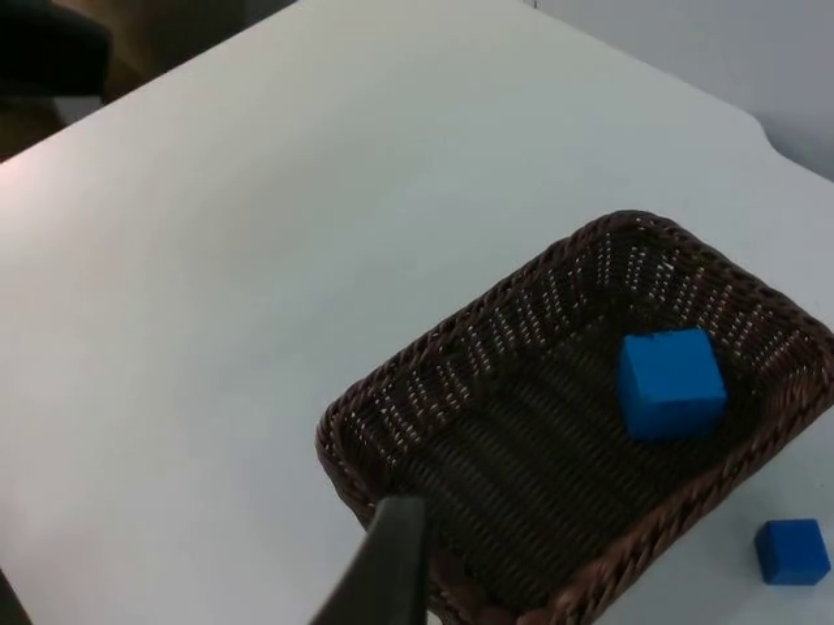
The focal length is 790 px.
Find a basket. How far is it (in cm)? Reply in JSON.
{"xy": [431, 350], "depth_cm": 50.8}
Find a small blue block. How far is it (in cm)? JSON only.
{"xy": [792, 548], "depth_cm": 45.2}
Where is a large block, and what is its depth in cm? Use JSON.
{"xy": [669, 383], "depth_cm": 47.8}
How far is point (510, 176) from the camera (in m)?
0.698
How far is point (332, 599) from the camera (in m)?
0.084
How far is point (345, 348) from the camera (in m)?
0.601
